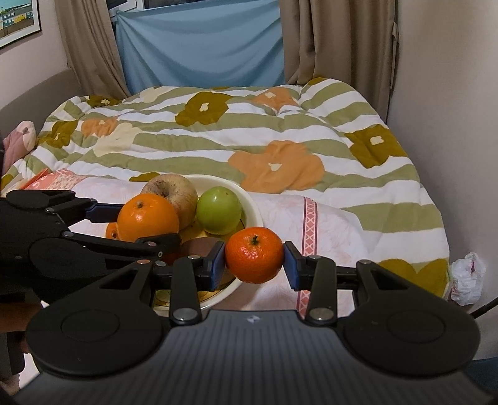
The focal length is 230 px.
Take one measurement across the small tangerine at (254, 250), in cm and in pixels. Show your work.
Actual span ~ 3.3 cm
Edge pixels: (254, 226), (254, 283)
Apparent span = 283 - 226 = 57 px
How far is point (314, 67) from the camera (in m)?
0.987
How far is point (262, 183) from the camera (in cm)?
61.6
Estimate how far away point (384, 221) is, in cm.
46.1
